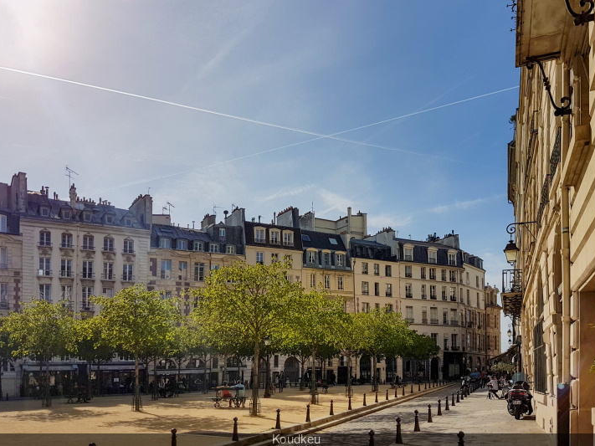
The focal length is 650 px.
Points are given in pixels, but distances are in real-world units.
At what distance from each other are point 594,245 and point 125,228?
53841 millimetres

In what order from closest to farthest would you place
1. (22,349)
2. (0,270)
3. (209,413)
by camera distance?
(209,413) → (22,349) → (0,270)

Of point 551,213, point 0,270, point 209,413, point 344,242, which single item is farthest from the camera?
point 344,242

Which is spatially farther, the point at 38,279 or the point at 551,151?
the point at 38,279

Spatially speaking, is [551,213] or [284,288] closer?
[551,213]

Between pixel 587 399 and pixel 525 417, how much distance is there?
1453 cm

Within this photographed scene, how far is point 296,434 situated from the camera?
2041cm

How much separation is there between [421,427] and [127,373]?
36.2 m

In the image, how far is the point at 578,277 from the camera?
32.6ft

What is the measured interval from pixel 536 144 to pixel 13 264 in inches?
1759

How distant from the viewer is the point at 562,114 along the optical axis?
998cm

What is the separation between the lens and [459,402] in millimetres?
34642

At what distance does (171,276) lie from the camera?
60.9m

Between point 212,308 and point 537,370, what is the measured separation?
13662mm

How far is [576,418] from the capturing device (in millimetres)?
10228

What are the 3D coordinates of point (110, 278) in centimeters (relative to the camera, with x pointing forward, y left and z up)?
(5734, 1660, -491)

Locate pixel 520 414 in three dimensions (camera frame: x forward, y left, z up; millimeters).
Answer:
(23985, -8300, -7120)

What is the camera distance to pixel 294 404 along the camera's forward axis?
32.9m

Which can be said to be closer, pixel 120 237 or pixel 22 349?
pixel 22 349

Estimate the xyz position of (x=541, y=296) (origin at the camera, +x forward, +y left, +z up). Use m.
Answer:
(19.12, -7.24, -2.18)

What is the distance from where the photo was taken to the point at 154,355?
43.5 metres

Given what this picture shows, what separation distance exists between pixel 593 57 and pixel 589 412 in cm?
570

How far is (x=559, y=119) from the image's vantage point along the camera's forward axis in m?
12.4
